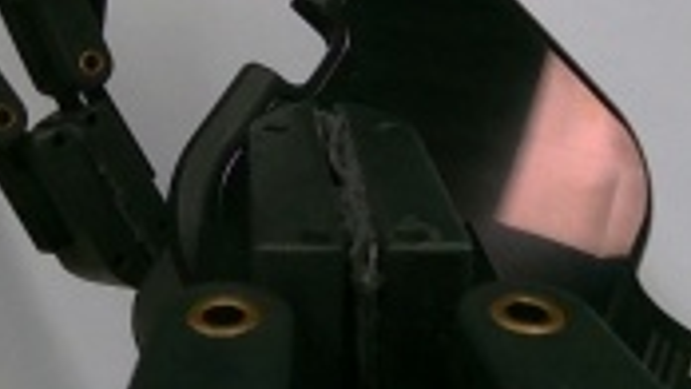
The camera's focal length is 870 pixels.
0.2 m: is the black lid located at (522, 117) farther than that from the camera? no
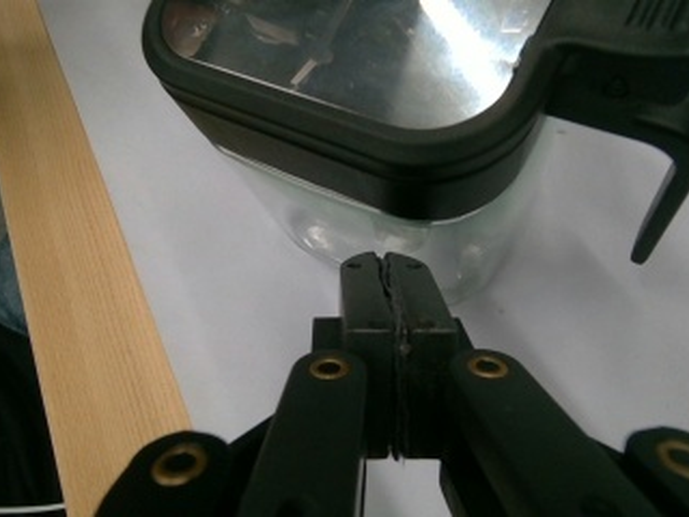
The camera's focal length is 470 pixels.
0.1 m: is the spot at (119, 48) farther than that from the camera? yes
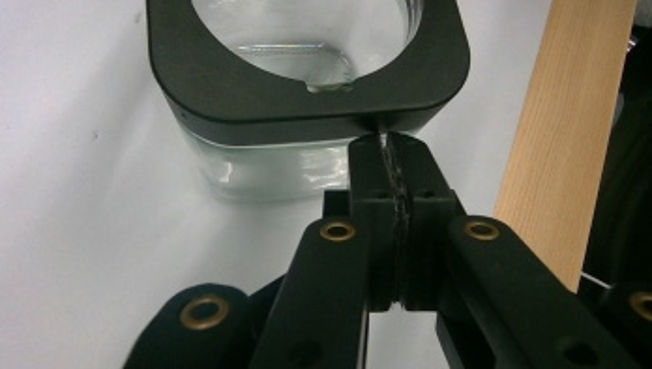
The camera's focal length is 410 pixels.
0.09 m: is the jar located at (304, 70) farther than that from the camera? yes
